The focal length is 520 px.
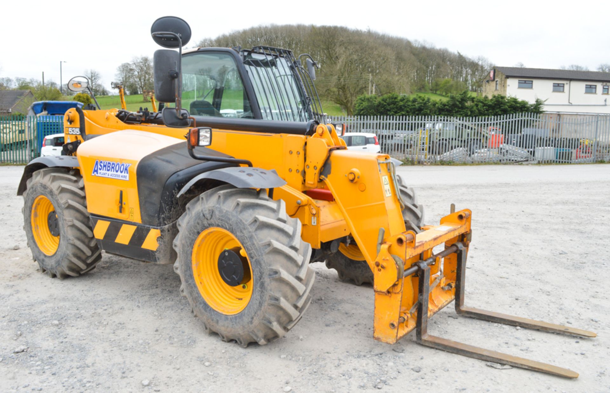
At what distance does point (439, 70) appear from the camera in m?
55.4

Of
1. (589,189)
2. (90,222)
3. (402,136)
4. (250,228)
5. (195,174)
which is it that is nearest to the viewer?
(250,228)

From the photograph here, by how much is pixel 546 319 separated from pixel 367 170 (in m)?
2.20

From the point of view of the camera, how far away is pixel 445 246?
15.2ft

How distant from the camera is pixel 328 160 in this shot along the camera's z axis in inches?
171

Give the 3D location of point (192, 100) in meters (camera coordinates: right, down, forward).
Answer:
(-1.11, -0.95, 5.09)

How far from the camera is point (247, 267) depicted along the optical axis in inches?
161

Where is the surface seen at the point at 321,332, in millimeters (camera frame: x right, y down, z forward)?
(138, 1149, 4348)

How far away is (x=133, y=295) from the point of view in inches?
206

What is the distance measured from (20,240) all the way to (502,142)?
65.5 feet

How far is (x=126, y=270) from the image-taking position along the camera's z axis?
20.2 feet

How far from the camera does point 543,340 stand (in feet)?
13.8

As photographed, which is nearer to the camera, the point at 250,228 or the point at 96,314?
the point at 250,228

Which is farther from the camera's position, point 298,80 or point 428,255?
point 298,80

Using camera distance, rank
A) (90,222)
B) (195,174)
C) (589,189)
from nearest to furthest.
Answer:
1. (195,174)
2. (90,222)
3. (589,189)

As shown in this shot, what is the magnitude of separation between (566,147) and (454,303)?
20.7 m

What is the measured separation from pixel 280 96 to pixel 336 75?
3144 cm

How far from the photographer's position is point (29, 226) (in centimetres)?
589

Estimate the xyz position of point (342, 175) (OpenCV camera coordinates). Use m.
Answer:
(0.32, -0.18, 4.29)

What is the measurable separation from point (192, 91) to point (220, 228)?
1762 mm

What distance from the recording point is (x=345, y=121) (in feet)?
77.3

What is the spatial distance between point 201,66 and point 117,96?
243 centimetres

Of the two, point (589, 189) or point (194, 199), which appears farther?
point (589, 189)
